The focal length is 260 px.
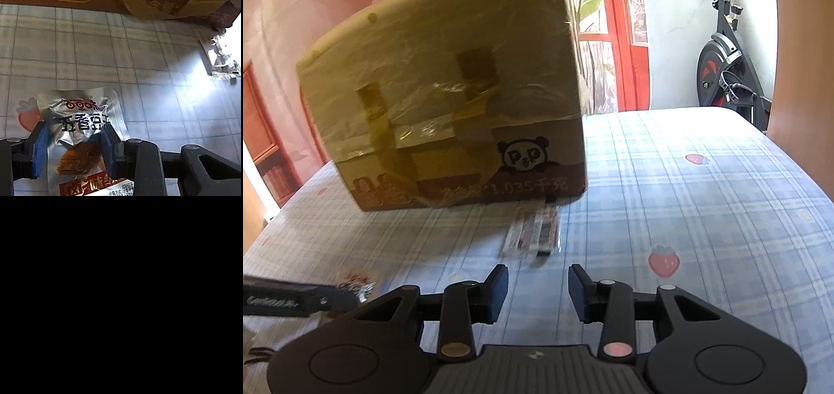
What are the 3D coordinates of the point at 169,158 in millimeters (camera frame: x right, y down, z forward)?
(20, 24, 103)

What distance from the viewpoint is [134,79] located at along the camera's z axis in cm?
21.9

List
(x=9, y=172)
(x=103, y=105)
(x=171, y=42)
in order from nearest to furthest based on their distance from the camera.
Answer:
(x=9, y=172) < (x=103, y=105) < (x=171, y=42)

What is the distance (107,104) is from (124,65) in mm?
47

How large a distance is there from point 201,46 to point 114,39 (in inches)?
3.97

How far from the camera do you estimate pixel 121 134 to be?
0.185 meters

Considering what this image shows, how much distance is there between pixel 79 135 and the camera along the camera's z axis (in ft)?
0.479

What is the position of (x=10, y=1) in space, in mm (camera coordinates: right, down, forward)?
(-97, -86, 208)

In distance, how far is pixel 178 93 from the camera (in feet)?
0.747

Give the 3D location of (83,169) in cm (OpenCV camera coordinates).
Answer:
(-2.0, 4.1, 14.5)

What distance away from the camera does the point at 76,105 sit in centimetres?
15.9

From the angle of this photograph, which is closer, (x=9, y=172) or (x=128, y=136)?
(x=9, y=172)

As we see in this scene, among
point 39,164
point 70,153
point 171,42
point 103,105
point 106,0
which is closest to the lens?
point 39,164

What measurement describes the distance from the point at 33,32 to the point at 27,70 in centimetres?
4.0

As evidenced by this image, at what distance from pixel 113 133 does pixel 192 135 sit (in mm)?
97

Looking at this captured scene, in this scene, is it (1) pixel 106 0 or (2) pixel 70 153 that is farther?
(1) pixel 106 0

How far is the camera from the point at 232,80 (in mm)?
262

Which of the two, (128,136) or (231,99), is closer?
(128,136)

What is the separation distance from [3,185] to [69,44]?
6.45 inches

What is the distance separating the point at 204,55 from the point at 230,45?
5.6cm

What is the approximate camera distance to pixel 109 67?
8.51 inches

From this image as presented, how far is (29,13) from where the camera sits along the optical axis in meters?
0.217

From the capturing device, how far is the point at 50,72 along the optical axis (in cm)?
19.4
